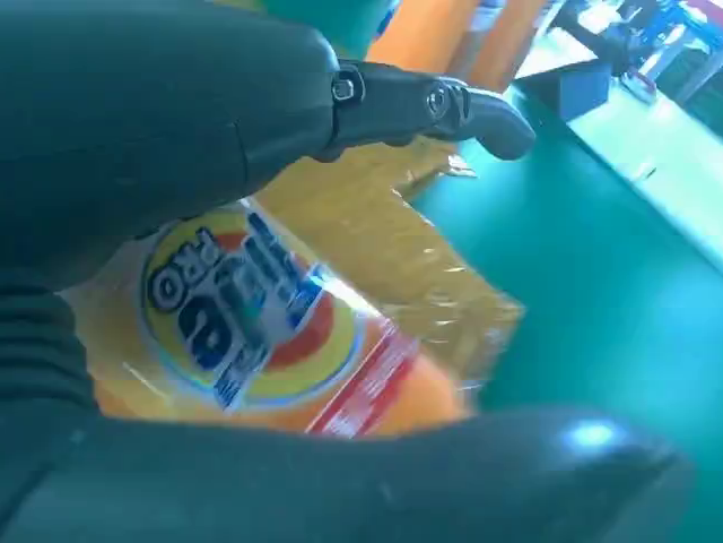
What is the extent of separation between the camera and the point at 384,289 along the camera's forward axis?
0.260m

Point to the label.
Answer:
(240, 306)

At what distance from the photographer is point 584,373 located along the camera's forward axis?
0.921ft

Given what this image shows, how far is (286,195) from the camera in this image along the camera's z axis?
27.1 centimetres

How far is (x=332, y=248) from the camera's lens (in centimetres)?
26.2

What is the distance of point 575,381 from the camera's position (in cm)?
27.3
